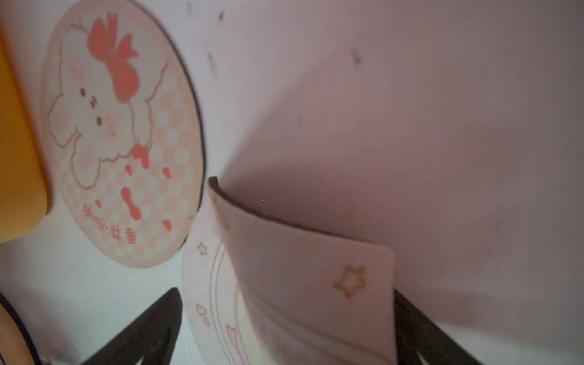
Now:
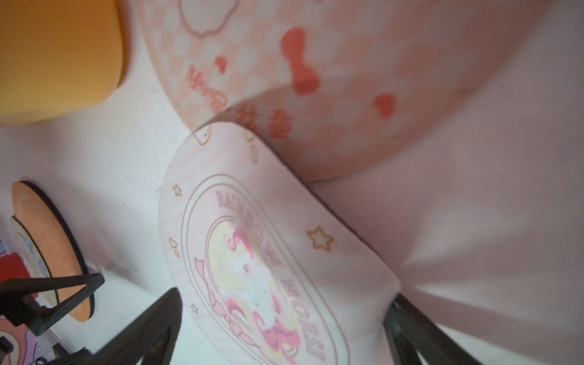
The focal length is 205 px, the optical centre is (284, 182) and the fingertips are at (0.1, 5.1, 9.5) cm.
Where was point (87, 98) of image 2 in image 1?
[25, 226]
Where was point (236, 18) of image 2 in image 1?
[99, 181]
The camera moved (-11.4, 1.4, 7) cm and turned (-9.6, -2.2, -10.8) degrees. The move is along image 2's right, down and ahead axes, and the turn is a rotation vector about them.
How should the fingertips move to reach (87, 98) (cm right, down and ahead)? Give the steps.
Match in image 1: (25, 226)
Lens distortion: small, but non-square pixels can throw off triangulation
Depth ≈ 12.5 cm
Right of the camera ≈ -12.0 cm
Down from the camera ≈ -4.8 cm
From the fingertips = (right, down, depth) - fingertips = (-12.0, -4.8, 12.5) - (0.1, 5.1, 9.5) = (-12.1, -9.9, 3.0) cm
Between the fingers? no
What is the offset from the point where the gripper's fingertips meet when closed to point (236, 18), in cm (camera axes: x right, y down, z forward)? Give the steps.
Match in image 1: (99, 181)
Lens distortion: small
Corrected for the turn = (99, 181) rotated by (9.6, 2.2, 10.8) degrees = (114, 113)
Disparity in x = 114 - 236 = -122 px
Pixels from centre = 114 - 284 = -170 px
Depth = (focal length · move right - pixels from centre · move ahead) / disparity = (205 · (-11.4) - (-170) · 7) / (-122) = (-2337 - (-1190)) / (-122) = -1147 / (-122) = 9.4 cm
Right of the camera ≈ -2.2 cm
Down from the camera ≈ -7.0 cm
From the fingertips = (right, down, depth) - fingertips = (-2.2, -7.0, 9.4) - (0.1, 5.1, 9.5) = (-2.3, -12.1, -0.1) cm
Between the fingers? no
